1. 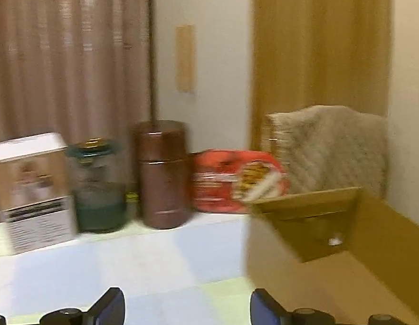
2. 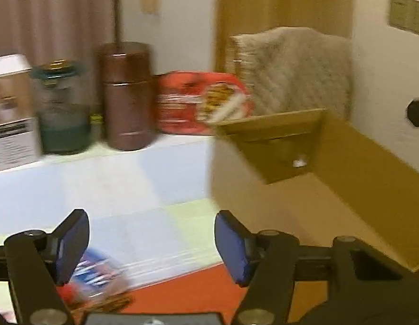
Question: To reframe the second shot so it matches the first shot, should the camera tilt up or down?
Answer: Up

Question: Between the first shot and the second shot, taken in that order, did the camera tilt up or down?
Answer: Down

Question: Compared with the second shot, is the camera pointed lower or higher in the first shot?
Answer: Higher

